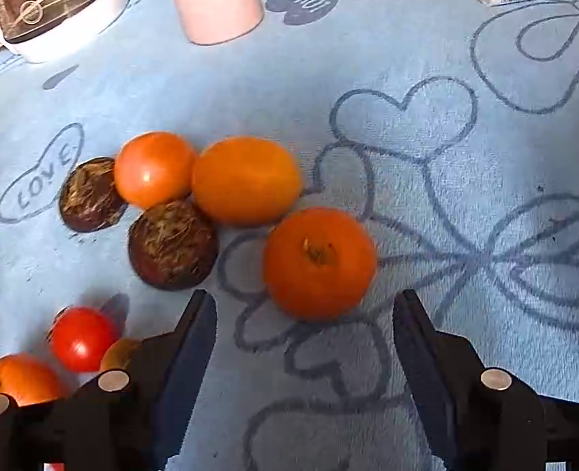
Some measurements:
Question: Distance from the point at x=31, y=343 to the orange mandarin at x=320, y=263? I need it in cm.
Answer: The distance from the orange mandarin at x=320, y=263 to the point at x=31, y=343 is 14.1 centimetres.

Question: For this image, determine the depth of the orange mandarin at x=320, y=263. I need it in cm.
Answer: Looking through the camera, the orange mandarin at x=320, y=263 is about 13.0 centimetres away.

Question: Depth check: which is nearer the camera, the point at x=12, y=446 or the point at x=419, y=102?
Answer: Out of the point at x=12, y=446 and the point at x=419, y=102, closest to the camera is the point at x=12, y=446.

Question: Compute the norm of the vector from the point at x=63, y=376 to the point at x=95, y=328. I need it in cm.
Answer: The point at x=95, y=328 lies at a distance from the point at x=63, y=376 of about 3.5 centimetres.

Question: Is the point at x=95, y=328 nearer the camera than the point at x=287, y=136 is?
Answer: Yes.

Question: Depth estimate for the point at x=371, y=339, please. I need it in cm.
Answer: The camera's distance to the point at x=371, y=339 comes out to 14.1 centimetres.

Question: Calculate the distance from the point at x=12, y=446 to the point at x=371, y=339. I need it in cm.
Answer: The distance from the point at x=12, y=446 to the point at x=371, y=339 is 11.5 centimetres.

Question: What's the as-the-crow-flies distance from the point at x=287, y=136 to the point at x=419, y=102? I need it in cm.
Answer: Measured point to point, the point at x=287, y=136 and the point at x=419, y=102 are 7.0 centimetres apart.

